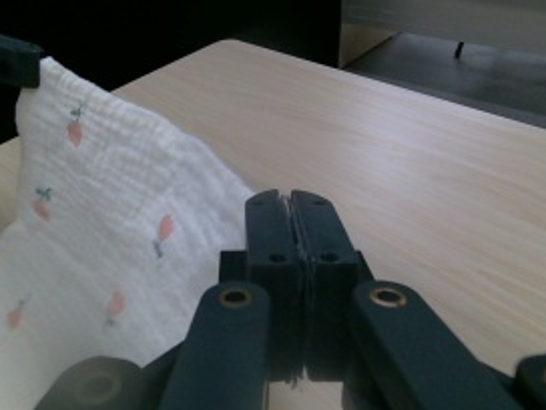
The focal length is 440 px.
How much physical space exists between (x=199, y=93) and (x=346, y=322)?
19.95 inches

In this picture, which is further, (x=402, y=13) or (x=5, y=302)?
(x=402, y=13)

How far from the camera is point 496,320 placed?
10.31 inches

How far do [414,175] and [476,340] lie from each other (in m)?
0.15

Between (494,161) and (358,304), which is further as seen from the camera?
(494,161)

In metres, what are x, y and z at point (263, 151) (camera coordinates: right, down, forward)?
(-0.010, -0.052, 0.428)

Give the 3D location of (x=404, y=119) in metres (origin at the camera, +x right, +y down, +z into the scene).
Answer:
(0.128, -0.084, 0.434)

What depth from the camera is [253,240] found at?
0.286 ft

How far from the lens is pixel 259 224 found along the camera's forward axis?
93 mm

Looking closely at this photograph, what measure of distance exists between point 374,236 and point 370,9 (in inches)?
60.57

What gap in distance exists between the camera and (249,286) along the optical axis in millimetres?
73

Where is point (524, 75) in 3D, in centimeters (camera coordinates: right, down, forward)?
(92.6, -47.8, 165.4)

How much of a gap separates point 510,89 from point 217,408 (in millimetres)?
1825

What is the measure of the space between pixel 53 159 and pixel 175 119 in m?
0.26

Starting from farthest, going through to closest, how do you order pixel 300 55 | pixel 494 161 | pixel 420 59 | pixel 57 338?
pixel 420 59, pixel 300 55, pixel 494 161, pixel 57 338

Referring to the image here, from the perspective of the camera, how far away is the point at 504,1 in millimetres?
1284

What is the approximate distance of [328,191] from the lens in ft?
1.21

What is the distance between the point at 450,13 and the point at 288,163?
50.88 inches

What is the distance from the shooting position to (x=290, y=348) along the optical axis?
83mm

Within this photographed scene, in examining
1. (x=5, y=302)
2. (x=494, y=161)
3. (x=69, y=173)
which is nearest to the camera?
(x=69, y=173)

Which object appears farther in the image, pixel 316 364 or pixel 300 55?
pixel 300 55

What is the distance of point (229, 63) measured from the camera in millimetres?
605

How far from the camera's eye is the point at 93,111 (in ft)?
0.77
